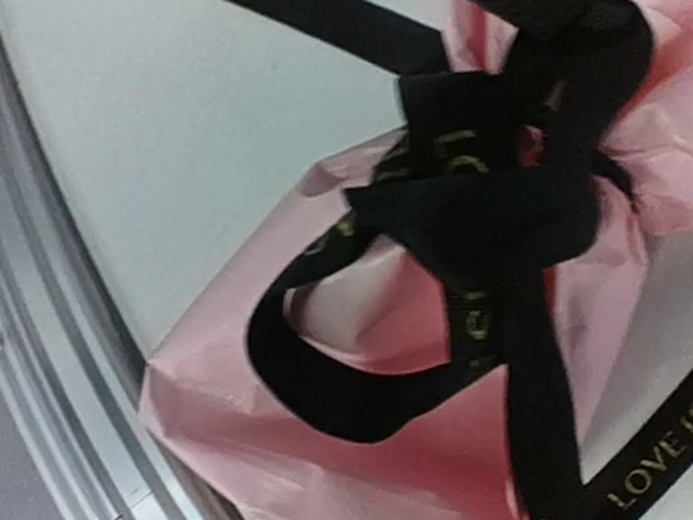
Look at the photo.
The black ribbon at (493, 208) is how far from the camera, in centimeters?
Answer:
12.7
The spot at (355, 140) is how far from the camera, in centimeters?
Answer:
23.9
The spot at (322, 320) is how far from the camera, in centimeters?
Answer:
17.2
